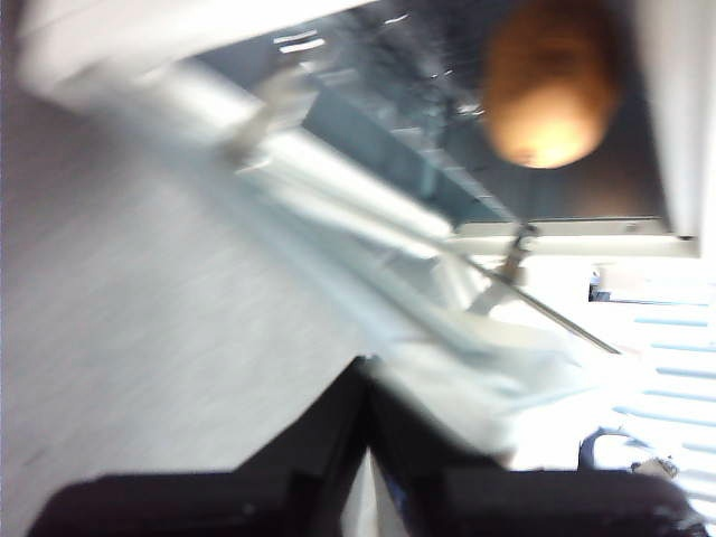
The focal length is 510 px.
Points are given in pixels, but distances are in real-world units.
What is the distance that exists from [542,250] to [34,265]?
0.294 metres

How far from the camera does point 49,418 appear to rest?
0.194 meters

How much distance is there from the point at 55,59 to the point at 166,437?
0.534ft

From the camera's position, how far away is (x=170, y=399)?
23.8 cm

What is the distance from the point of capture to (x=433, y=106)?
12.71 inches

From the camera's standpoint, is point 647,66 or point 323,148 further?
point 323,148

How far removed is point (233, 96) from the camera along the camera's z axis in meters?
0.234

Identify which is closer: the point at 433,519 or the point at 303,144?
the point at 433,519

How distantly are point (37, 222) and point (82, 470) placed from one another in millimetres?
100

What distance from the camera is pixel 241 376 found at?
272 mm

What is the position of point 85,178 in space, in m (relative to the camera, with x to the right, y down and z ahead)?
(-0.111, -0.036, 0.202)

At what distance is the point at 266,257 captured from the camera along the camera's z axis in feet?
0.934

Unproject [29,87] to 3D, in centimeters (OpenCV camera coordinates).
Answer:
(-12.2, -6.6, 18.4)

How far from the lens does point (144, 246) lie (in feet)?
0.735

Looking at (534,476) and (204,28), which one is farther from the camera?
(204,28)

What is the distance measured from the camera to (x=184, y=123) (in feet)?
0.730

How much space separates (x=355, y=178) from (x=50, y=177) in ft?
0.575
